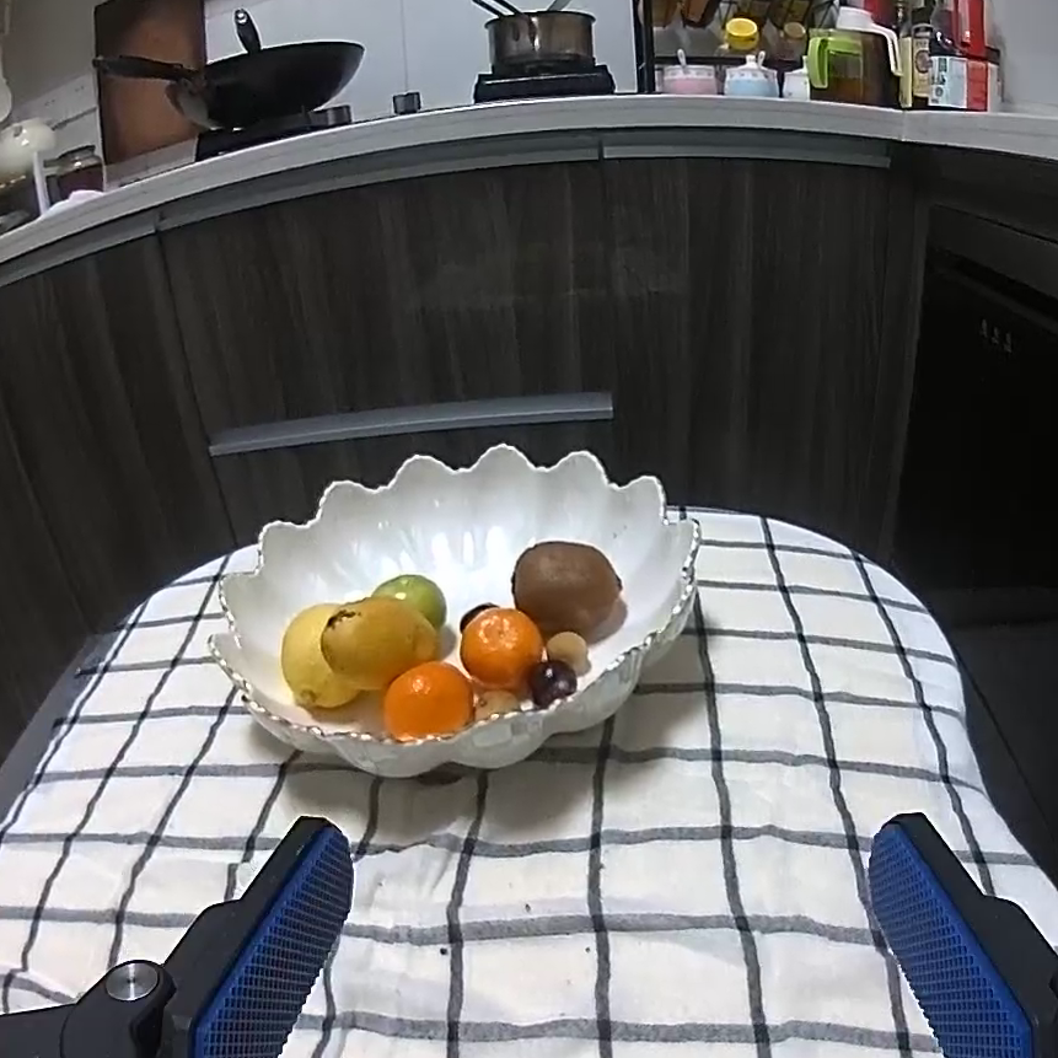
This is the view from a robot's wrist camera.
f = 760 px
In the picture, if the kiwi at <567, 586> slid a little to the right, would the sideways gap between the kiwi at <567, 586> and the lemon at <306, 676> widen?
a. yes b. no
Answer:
a
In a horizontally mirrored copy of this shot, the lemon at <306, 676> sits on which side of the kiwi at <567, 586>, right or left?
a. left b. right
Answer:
b
